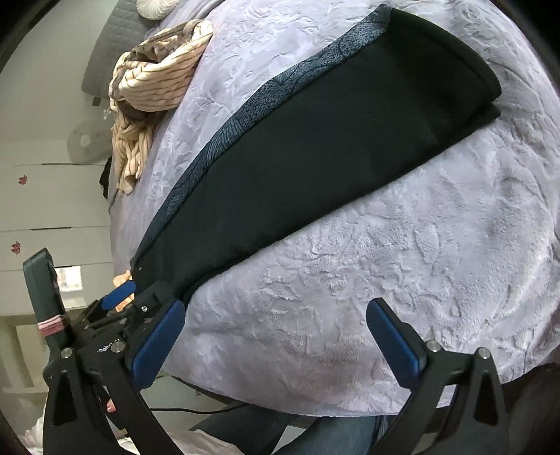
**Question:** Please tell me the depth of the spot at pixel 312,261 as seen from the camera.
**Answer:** 0.160 m

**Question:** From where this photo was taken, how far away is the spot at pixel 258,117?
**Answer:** 0.202 m

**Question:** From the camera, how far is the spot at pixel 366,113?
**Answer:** 0.128 m

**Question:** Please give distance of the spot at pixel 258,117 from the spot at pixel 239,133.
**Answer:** 0.033 m

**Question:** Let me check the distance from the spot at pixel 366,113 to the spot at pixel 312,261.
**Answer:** 0.119 m

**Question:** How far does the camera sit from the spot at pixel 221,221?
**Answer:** 0.247 m

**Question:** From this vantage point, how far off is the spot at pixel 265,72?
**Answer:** 0.207 m

